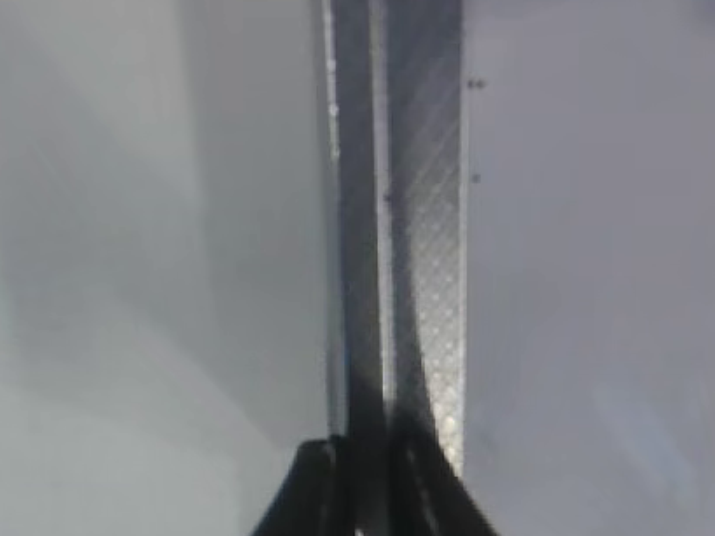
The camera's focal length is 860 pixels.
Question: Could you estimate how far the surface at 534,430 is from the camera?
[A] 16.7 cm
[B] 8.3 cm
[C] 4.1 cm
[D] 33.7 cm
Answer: [A]

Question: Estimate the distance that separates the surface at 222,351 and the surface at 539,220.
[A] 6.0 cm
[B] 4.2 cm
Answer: [A]

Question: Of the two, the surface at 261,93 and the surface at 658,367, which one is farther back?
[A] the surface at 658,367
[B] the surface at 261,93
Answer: [A]

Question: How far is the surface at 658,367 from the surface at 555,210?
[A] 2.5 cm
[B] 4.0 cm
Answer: [B]

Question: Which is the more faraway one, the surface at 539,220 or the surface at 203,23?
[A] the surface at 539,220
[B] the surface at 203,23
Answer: [A]

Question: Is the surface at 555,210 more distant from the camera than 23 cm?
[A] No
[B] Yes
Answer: [A]

